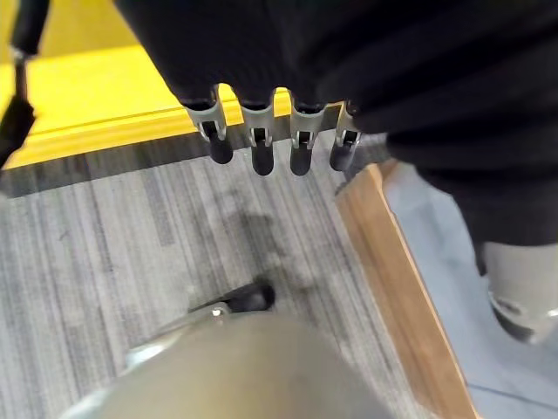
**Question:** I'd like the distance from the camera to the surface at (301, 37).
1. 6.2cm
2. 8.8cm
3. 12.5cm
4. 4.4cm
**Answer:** 1

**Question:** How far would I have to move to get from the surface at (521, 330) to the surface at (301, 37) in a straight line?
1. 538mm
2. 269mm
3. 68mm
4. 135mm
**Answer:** 4

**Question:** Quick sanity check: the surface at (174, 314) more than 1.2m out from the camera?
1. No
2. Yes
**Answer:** 1

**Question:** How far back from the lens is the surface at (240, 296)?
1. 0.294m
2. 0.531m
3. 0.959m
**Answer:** 2

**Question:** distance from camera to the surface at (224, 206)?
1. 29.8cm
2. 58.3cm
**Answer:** 2

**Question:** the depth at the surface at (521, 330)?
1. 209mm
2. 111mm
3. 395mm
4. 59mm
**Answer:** 2

